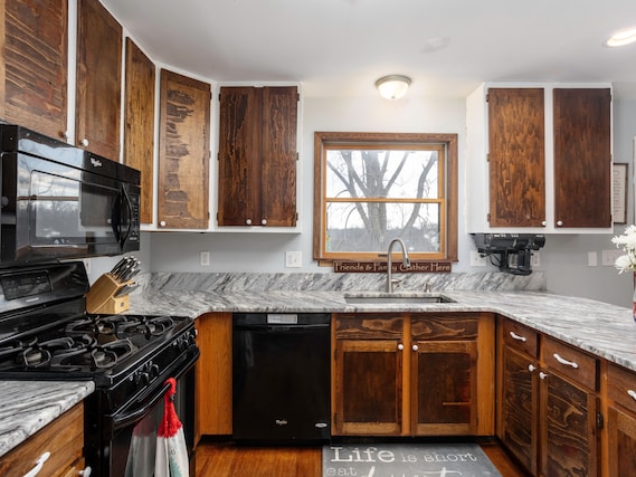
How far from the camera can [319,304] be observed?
213cm

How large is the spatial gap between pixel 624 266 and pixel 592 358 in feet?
1.33

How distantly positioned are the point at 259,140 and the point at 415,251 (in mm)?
1387

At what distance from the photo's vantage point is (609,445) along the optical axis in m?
1.24

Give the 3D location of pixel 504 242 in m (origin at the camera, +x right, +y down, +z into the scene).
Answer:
(1.24, 0.03, 2.33)

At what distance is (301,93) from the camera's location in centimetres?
240

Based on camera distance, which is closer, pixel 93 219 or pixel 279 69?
pixel 93 219

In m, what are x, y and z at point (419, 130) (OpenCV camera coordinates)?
(0.76, -0.80, 2.62)

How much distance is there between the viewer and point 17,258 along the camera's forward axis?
110 centimetres

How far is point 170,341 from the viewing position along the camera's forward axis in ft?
4.63

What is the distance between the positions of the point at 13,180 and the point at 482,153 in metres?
2.39

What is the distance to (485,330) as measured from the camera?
208cm

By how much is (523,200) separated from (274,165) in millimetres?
1644

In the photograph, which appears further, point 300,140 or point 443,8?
point 300,140

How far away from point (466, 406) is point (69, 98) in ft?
8.10

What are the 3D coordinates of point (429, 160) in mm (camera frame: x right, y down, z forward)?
(860, -599, 2705)

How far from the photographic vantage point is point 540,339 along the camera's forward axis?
1.65 m

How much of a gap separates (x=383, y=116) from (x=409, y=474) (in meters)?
2.26

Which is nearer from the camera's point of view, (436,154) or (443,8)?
(443,8)

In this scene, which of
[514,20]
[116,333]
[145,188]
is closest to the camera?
[116,333]

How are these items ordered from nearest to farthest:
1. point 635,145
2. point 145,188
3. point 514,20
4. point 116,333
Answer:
point 116,333 → point 514,20 → point 145,188 → point 635,145

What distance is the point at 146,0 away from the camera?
1640mm

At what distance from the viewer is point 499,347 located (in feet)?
6.73
